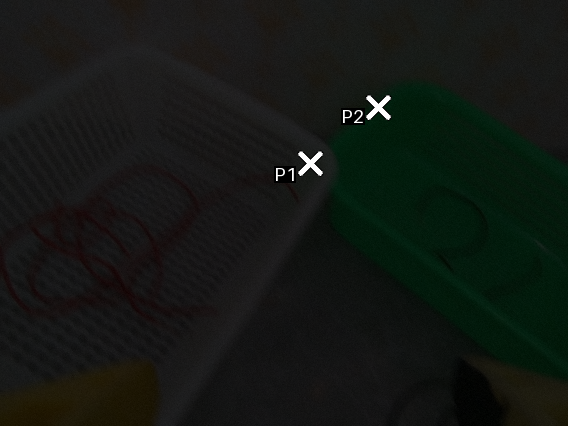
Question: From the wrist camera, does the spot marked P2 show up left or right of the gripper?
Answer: right

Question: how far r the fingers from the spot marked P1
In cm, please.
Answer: approx. 32.1 cm

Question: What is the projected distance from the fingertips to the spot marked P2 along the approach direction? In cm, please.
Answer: approx. 40.9 cm

